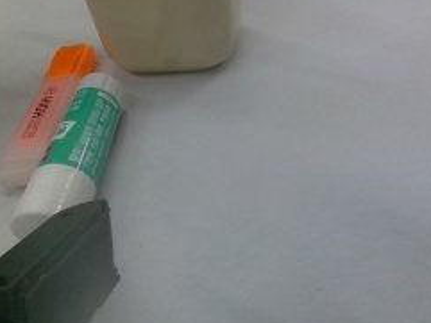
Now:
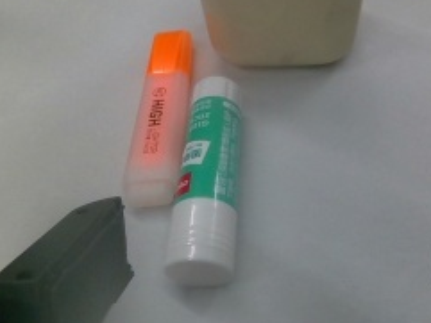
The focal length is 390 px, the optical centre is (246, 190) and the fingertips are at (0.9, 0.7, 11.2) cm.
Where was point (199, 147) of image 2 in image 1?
[64, 126]
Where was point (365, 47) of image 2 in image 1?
[247, 55]
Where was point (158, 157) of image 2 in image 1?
[34, 141]
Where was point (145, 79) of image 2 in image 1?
[42, 82]
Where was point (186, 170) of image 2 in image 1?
[49, 144]
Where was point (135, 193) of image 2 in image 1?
[6, 172]
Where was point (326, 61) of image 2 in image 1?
[208, 65]
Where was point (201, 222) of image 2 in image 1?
[49, 183]
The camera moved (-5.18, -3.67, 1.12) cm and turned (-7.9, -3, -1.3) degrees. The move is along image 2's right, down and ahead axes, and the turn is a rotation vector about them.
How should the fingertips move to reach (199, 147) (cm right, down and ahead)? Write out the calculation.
Match in image 1: (64, 126)
Lens distortion: small
With the camera's turn undone = (64, 126) rotated by (7.9, 3, 1.3) degrees = (85, 67)
Parallax in x = 85 - 199 = -114 px
Pixels from centre = 85 - 246 = -161 px
Depth = (focal length * move right - pixels from centre * move ahead) / parallax = (390 * (-5.18) - (-161) * 1.12) / (-114) = (-2020.2 - (-180.32)) / (-114) = -1839.88 / (-114) = 16.1 cm
Right of the camera = (x - centre x) * depth / focal length = (199 - 246) * 16.1 / 390 = -1.9 cm
Down from the camera = (y - centre y) * depth / focal length = (147 - 190) * 16.1 / 390 = -1.8 cm
From the fingertips = (right, down, depth) - fingertips = (-1.9, -1.8, 16.1) - (0.9, 0.7, 11.2) = (-2.8, -2.5, 4.9) cm
Would closing now pinch that exact spot? no
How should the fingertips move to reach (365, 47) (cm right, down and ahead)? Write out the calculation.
Match in image 1: (247, 55)
Lens distortion: small
With the camera's turn undone = (247, 55) rotated by (7.9, 3, 1.3) degrees = (272, -9)
Parallax in x = 272 - 365 = -93 px
Pixels from centre = 272 - 246 = 26 px
Depth = (focal length * move right - pixels from centre * move ahead) / parallax = (390 * (-5.18) - 26 * 1.12) / (-93) = (-2020.2 - 29.12) / (-93) = -2049.32 / (-93) = 22.0 cm
Right of the camera = (x - centre x) * depth / focal length = (365 - 246) * 22.0 / 390 = 6.7 cm
Down from the camera = (y - centre y) * depth / focal length = (47 - 190) * 22.0 / 390 = -8.1 cm
From the fingertips = (right, down, depth) - fingertips = (6.7, -8.1, 22.0) - (0.9, 0.7, 11.2) = (5.8, -8.8, 10.8) cm
Would closing now pinch that exact spot? no
